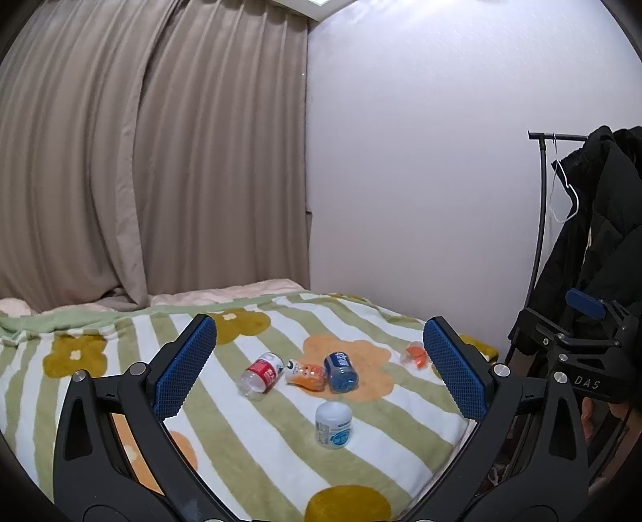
[request] how far away is the spot at pixel (262, 328) from the camera in this shot
Answer in millimeters. Use a full sentence.
[reply] Measured from the camera, the spot at pixel (262, 328) is 733 millimetres away.
[request] Who's closer to the camera, the spot at pixel (163, 306) or the spot at pixel (199, 247)? Use a full sentence.
[reply] Of the spot at pixel (163, 306) and the spot at pixel (199, 247), the camera is closer to the spot at pixel (163, 306).
[request] Please report the distance between the lens and the spot at pixel (196, 445). Answer in millimeters. Use a full sentence.
[reply] Seen from the camera, the spot at pixel (196, 445) lies at a depth of 292 millimetres.
[request] between the spot at pixel (336, 175) and the spot at pixel (219, 304) which is further from camera
Use a full sentence.
[reply] Checking the spot at pixel (336, 175) against the spot at pixel (219, 304), the farther from the camera turns out to be the spot at pixel (336, 175).
[request] What's the camera depth reading for the spot at pixel (222, 341)? Answer in millimeters. Use a full sentence.
[reply] Relative to the camera, the spot at pixel (222, 341) sits at a depth of 653 millimetres.
[request] Estimate the true distance between the spot at pixel (163, 306) and the spot at pixel (262, 328). Answer in millimeters. Reply in plain English.
[reply] Straight-line distance, the spot at pixel (163, 306) to the spot at pixel (262, 328): 414 millimetres.
